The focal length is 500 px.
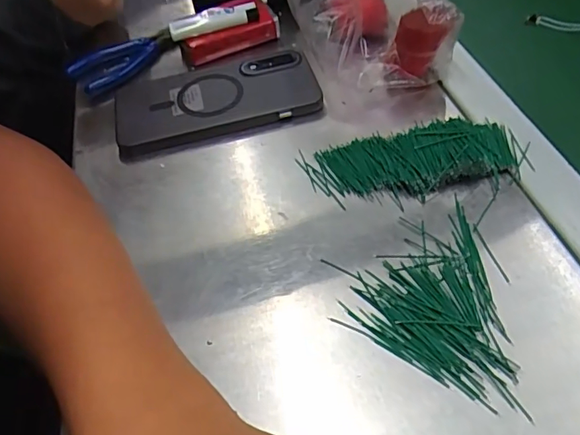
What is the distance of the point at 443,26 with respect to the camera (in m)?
0.38

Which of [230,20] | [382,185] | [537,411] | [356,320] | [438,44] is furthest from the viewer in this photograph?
[230,20]

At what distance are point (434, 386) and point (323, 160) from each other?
17.4 cm

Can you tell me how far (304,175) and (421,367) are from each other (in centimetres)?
15.7

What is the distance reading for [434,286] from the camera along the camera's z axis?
28.8 centimetres

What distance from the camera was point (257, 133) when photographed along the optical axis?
395 millimetres

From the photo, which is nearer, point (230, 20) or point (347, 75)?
point (347, 75)

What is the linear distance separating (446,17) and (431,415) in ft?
0.92

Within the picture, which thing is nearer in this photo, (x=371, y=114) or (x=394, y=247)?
(x=394, y=247)

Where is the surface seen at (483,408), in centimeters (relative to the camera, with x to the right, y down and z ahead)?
(9.4, 9.3, 24.4)

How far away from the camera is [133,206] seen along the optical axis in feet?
1.15

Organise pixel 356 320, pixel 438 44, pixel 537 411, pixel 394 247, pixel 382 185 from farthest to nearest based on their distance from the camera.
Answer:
pixel 438 44, pixel 382 185, pixel 394 247, pixel 356 320, pixel 537 411

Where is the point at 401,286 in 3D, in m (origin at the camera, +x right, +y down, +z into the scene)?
(0.065, 0.040, 0.291)

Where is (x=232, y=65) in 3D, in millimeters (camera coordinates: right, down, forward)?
(-50, -132, 436)

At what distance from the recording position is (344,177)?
347mm

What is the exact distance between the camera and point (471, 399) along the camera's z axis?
247mm

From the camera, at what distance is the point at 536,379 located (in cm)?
24.9

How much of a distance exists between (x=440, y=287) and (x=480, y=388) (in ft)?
0.20

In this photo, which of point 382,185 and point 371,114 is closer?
point 382,185

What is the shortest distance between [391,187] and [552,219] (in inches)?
4.03

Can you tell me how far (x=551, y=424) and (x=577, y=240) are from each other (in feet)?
0.39

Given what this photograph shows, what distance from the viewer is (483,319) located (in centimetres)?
27.3

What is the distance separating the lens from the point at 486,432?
23.6 cm
